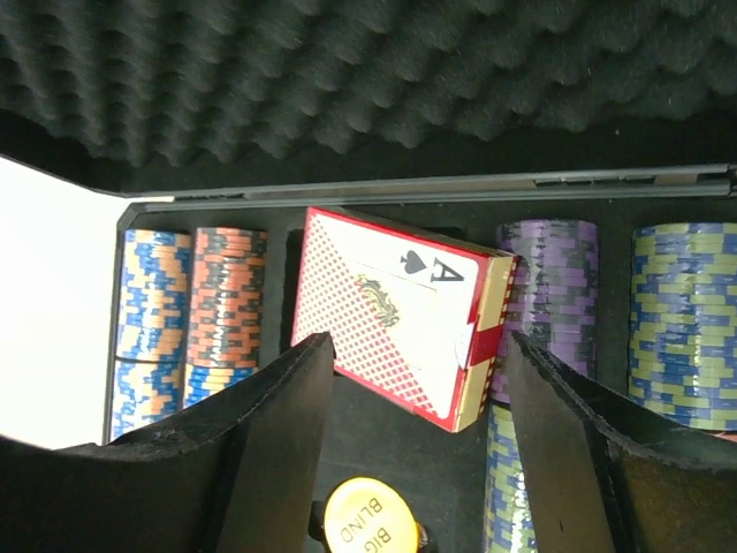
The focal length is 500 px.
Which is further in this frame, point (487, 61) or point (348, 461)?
point (348, 461)

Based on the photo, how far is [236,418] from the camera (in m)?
0.085

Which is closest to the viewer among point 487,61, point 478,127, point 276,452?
point 276,452

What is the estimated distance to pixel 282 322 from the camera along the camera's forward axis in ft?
0.810

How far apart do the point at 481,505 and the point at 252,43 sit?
0.192 metres

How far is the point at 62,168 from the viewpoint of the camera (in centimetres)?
27.2

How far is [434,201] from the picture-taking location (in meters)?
0.212

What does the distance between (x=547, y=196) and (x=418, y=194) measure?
0.054m

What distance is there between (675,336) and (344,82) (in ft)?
0.469

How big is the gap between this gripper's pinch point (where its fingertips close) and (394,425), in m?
0.075

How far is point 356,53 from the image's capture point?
16.2cm

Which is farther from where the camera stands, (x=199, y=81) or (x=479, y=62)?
(x=199, y=81)

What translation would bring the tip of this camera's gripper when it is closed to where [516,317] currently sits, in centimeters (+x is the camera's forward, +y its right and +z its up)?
(2.9, 4.0, 1.3)

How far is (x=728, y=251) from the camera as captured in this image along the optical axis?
5.77 inches

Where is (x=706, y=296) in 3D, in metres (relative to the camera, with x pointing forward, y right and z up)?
(0.148, 0.107, -0.006)

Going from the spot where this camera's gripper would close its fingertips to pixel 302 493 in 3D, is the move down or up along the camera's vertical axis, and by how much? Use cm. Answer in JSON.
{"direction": "down", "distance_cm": 2.0}

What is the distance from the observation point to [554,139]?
0.182m

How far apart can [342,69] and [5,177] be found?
27.8 centimetres

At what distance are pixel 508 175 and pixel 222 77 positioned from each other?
115 mm

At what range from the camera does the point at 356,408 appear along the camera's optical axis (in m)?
0.223

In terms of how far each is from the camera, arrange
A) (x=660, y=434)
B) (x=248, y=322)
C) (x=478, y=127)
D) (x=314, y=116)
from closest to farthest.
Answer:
(x=660, y=434)
(x=478, y=127)
(x=314, y=116)
(x=248, y=322)

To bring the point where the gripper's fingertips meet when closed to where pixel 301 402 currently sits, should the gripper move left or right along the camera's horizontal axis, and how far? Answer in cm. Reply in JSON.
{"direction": "left", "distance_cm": 2.8}

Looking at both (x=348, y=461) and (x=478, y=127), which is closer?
(x=478, y=127)

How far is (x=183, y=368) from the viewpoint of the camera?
276 millimetres

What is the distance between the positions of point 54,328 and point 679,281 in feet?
1.425

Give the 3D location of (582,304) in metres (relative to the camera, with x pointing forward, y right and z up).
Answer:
(0.171, 0.076, -0.010)

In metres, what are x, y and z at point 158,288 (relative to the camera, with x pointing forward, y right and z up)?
(0.270, -0.108, -0.006)
